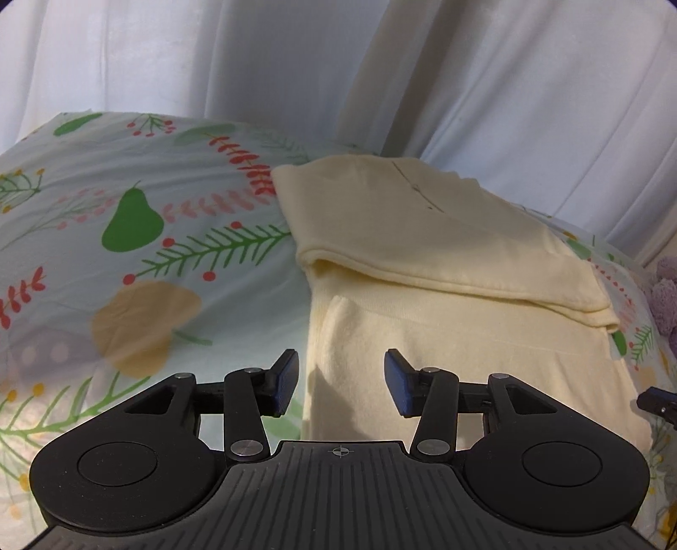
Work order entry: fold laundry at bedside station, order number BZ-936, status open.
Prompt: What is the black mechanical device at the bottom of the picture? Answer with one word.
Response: Gripper

Prompt: For this image, determine the depth of the floral sheet at pixel 139,262. (in cm) Roughly is fine.
Response: 21 cm

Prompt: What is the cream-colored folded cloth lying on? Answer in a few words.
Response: A sheet with a plant print

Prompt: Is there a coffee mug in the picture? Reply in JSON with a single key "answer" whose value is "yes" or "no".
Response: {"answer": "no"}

Prompt: Compute the depth difference, the spot at 577,160 minus the spot at 111,164. (in cm) Roughly is fine.
Response: 17 cm

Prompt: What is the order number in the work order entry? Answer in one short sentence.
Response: The order number is BZ-936.

Prompt: I'd like to know the distance between the floral sheet at pixel 139,262 and the pale yellow knit garment at pixel 444,296. (in cm) Roughly is fine.
Response: 25 cm

